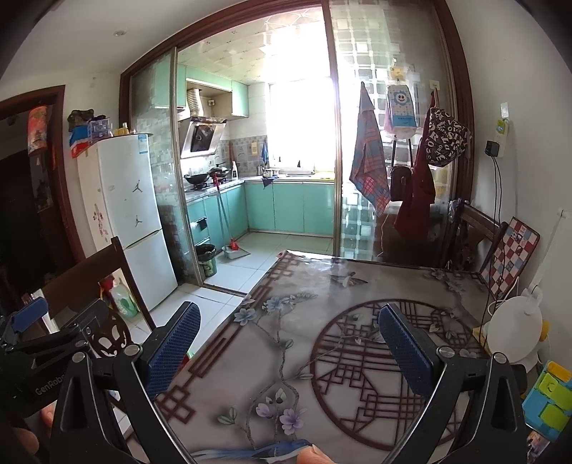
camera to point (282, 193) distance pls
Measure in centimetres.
283.0 cm
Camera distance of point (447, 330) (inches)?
16.4 in
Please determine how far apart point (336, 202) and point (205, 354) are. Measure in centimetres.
106.4 cm
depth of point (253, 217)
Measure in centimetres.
312.2 cm
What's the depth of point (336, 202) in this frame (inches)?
49.1 in
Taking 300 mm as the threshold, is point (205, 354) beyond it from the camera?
yes
